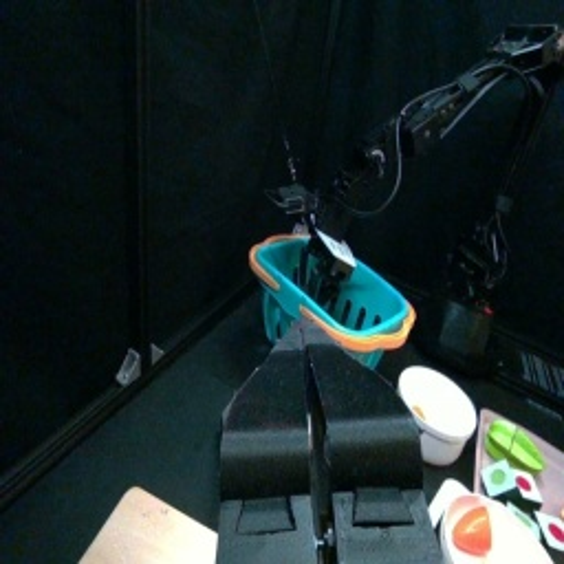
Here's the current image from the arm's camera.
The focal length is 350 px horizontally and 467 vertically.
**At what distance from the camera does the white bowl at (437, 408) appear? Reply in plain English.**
57.9 centimetres, roughly.

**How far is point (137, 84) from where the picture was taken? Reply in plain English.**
It's about 40.7 centimetres away.

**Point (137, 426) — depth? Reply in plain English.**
The camera is 48.6 centimetres from point (137, 426).

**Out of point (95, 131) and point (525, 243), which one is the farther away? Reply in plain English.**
Point (525, 243).

